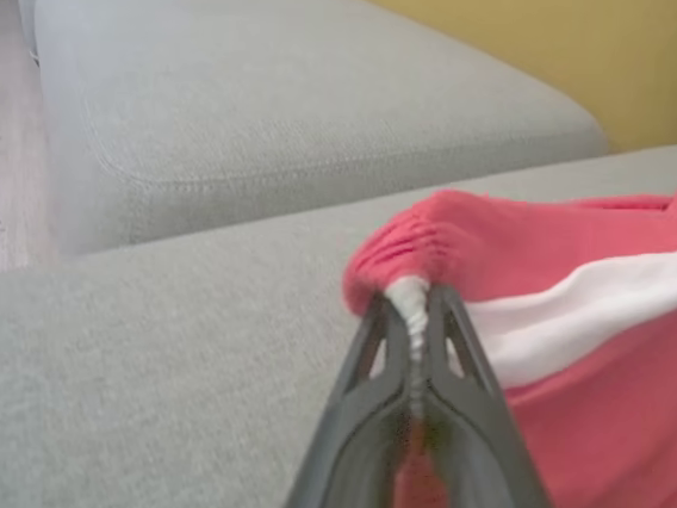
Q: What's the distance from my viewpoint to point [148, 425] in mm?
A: 197 mm
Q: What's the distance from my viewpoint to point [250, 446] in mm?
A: 188 mm
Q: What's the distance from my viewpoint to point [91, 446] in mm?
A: 190 mm
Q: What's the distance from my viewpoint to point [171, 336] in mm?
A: 237 mm
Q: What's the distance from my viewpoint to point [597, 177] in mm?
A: 409 mm
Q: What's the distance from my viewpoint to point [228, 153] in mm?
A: 487 mm
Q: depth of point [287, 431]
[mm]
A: 193 mm
